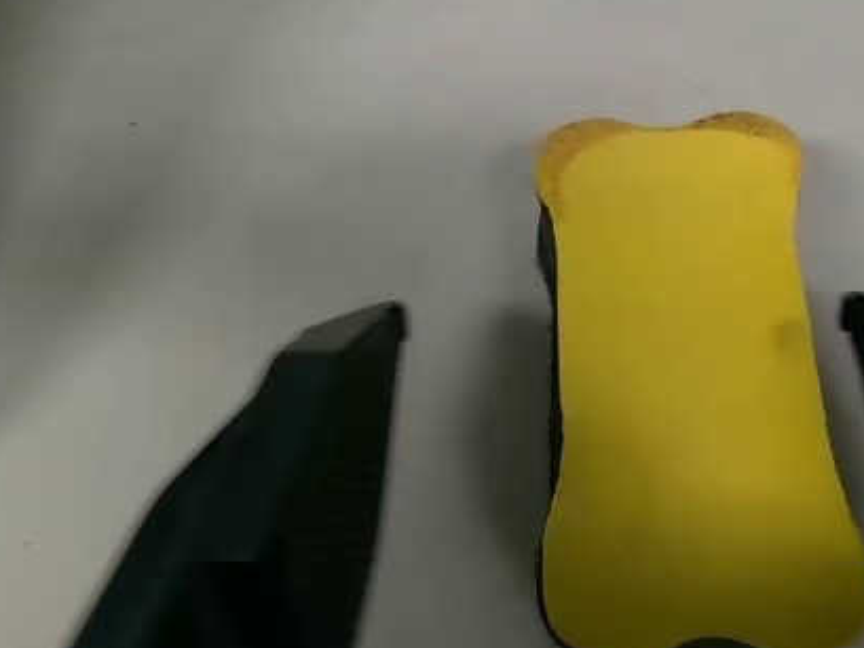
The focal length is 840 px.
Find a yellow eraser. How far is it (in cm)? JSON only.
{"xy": [700, 530], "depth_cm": 9.4}
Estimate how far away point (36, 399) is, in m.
0.123
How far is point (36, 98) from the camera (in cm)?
14.9
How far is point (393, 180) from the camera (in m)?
0.137
